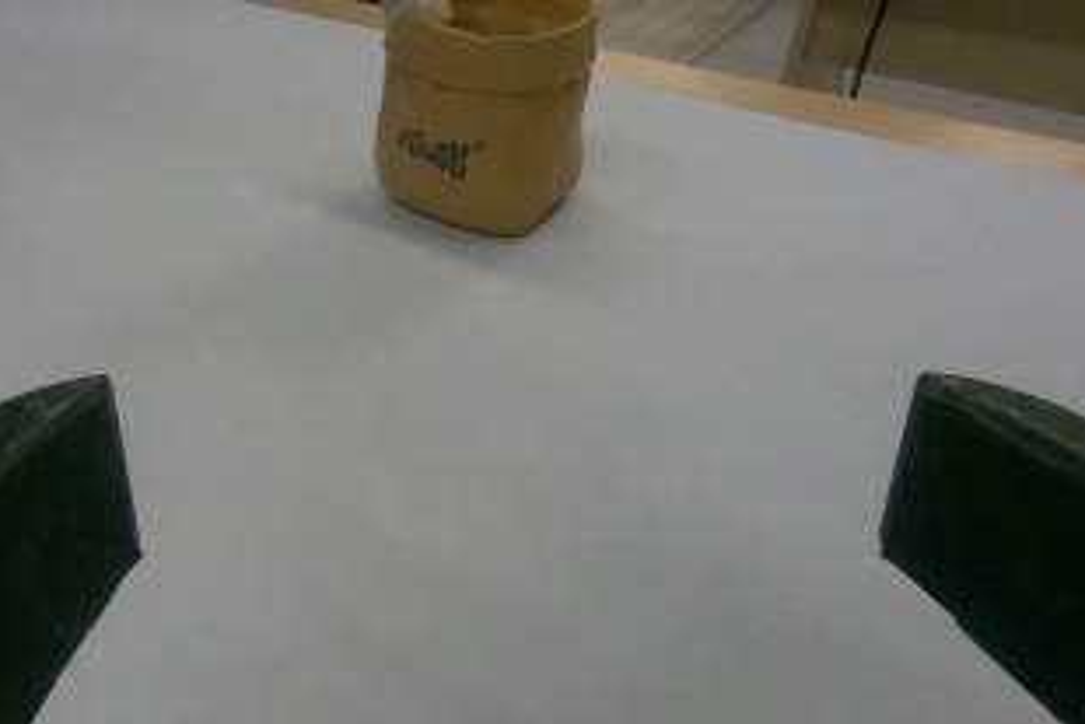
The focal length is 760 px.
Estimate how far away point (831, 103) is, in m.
0.45
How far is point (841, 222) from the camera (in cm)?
31.0
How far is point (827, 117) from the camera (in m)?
0.44
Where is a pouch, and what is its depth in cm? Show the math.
Pixel: (484, 113)
Edges: (380, 109), (583, 121)
Span in the image = sqrt((583 - 380)**2 + (121 - 109)**2) = 203 px
True span ~ 7.8 cm
Distance = focal length * true span / span in the image = 760 * 7.8 / 203 = 29.2 cm
